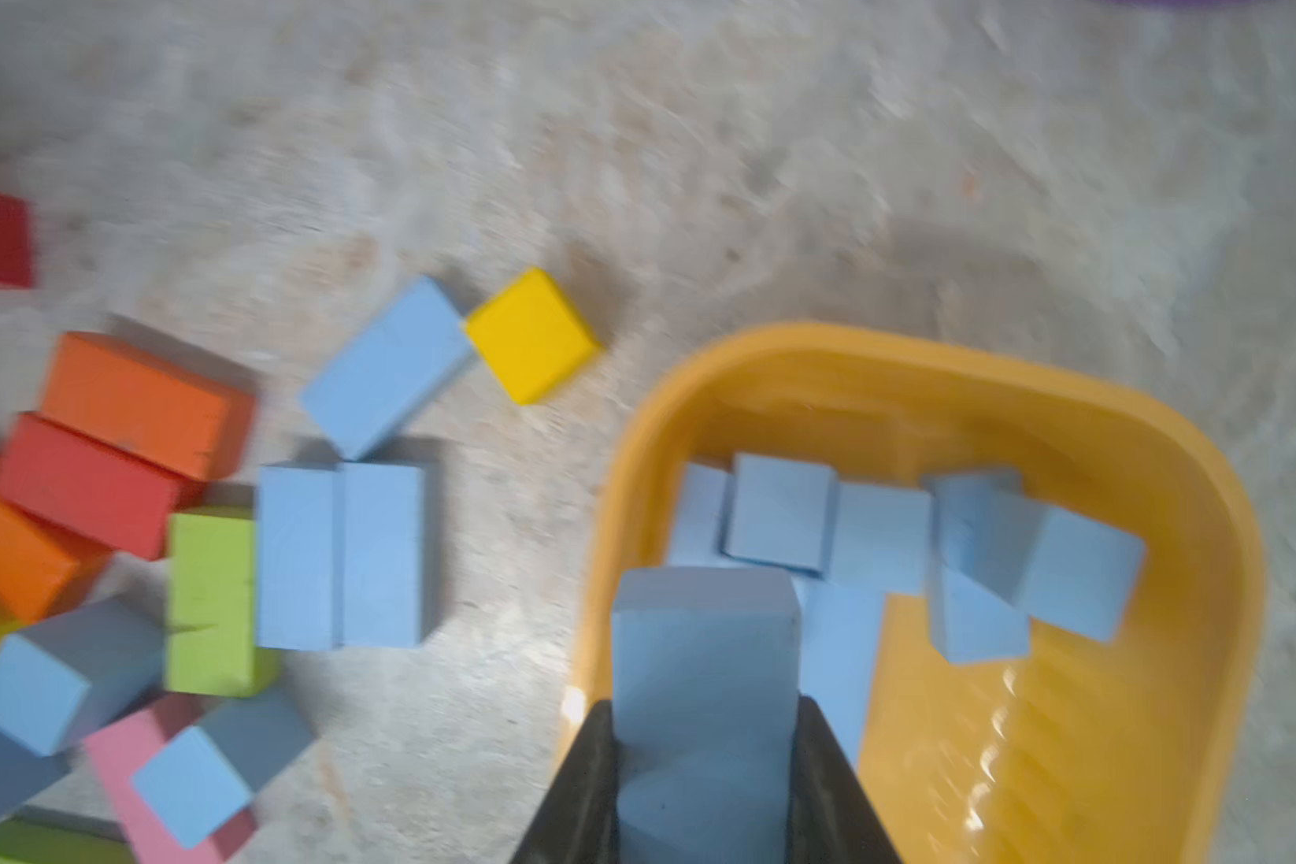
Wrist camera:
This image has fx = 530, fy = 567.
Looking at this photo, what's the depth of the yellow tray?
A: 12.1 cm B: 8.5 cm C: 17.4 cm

C

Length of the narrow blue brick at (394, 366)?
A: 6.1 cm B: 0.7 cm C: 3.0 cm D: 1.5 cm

A

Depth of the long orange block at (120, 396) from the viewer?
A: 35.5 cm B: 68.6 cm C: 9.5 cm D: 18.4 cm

D

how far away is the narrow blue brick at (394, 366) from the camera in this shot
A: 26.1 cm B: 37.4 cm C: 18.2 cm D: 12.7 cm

C

